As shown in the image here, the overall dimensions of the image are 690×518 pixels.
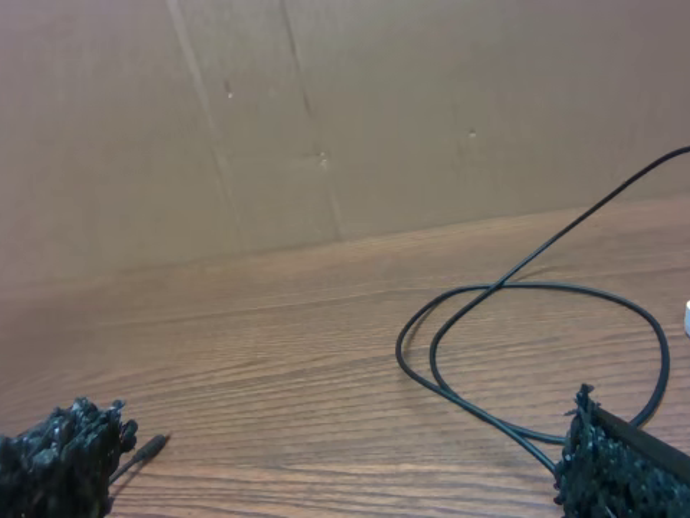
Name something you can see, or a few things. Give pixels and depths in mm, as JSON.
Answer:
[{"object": "brown cardboard wall", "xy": [319, 117], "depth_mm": 591}]

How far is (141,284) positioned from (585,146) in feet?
2.05

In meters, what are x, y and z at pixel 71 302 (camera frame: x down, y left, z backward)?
(0.065, 0.408, -0.692)

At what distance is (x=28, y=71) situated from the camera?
0.64m

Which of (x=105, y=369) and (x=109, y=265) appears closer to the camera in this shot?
(x=105, y=369)

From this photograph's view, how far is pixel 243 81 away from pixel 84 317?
382 mm

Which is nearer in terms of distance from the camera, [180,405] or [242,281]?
[180,405]

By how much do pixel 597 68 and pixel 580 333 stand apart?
1.026 ft

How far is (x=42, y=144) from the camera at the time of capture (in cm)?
68.5

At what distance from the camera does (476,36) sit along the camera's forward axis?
0.52 meters

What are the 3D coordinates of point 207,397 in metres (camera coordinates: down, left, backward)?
(0.123, 0.122, -0.413)

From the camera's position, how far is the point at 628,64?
0.50 meters

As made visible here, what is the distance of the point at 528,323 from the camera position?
401 mm

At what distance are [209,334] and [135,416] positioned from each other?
0.394ft

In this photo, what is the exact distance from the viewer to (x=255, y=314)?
1.727 ft

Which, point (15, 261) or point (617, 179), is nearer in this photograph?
point (617, 179)

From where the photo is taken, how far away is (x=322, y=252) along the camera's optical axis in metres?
0.64

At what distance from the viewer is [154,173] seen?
2.195 ft
